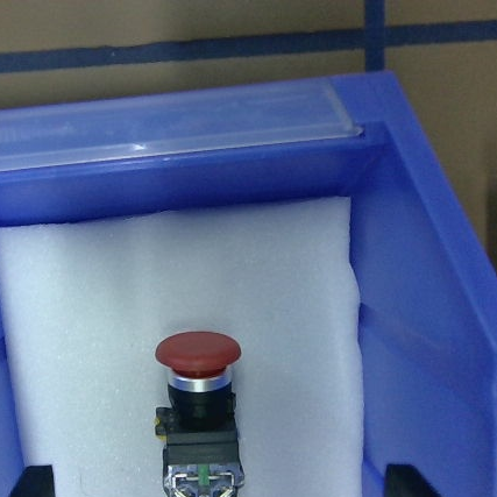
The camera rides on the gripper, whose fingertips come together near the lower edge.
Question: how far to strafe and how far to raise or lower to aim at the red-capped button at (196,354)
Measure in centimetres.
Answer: Left by 0.7 centimeters, then up by 1.8 centimeters

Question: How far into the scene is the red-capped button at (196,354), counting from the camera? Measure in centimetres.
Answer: Approximately 23.1 centimeters

